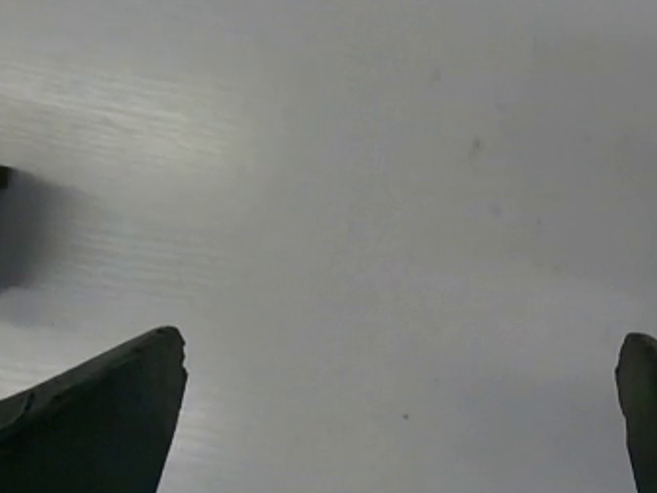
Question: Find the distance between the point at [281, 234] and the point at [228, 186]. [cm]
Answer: About 3.1 cm, straight-line.

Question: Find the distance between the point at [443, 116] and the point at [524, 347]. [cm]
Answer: About 10.8 cm, straight-line.

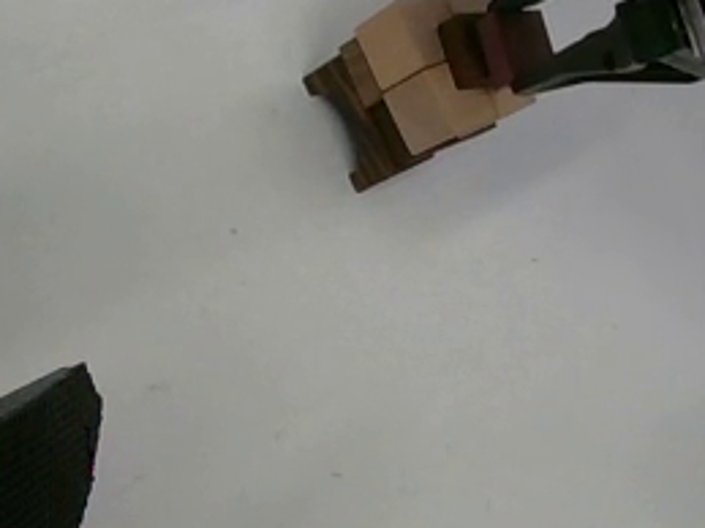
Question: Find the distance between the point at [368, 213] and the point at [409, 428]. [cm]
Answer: About 10.2 cm, straight-line.

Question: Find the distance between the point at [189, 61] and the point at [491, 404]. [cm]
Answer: About 21.6 cm, straight-line.

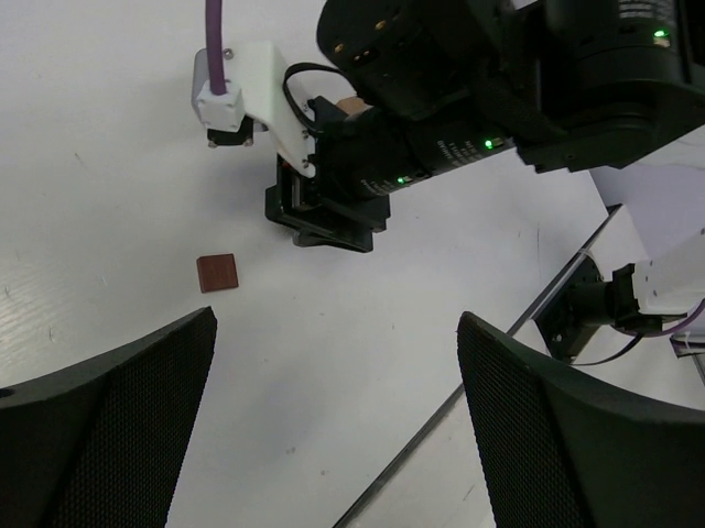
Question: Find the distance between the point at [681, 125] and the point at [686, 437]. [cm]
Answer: About 19.6 cm, straight-line.

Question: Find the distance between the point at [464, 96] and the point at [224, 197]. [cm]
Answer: About 24.8 cm, straight-line.

